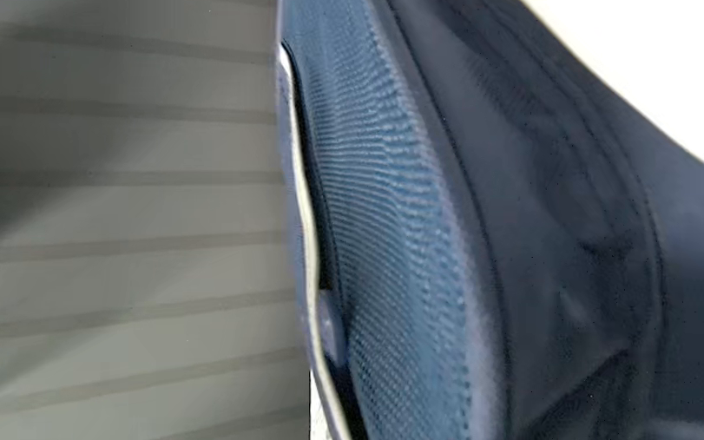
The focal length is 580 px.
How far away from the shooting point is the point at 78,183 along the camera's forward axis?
55.5cm

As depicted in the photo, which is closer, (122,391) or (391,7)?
(391,7)

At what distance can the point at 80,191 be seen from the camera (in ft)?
1.820

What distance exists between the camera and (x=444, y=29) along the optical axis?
4.52 inches

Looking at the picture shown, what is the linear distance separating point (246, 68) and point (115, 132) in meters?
0.124

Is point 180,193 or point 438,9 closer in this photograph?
point 438,9

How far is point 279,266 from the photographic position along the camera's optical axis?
623mm

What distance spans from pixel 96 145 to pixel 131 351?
0.169 meters

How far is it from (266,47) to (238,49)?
0.089 feet

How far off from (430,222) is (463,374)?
23 mm

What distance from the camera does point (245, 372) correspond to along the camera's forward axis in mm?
617

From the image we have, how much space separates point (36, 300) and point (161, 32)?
23.1 centimetres

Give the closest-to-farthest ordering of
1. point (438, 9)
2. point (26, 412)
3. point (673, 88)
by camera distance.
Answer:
1. point (673, 88)
2. point (438, 9)
3. point (26, 412)

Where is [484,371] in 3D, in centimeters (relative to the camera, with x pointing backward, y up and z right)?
(-8.6, -2.1, 2.0)

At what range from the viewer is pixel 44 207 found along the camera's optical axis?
54.7cm

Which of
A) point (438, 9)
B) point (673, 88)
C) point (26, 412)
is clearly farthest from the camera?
point (26, 412)

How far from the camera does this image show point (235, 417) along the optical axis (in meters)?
0.617

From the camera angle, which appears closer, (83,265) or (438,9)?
(438,9)

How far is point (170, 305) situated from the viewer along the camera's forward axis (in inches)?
23.15

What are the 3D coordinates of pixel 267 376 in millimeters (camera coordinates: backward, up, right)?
(-626, -139, -72)

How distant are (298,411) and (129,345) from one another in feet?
0.553

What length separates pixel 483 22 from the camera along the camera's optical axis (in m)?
0.120

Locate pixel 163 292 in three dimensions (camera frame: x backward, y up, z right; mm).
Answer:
(-585, -56, -157)
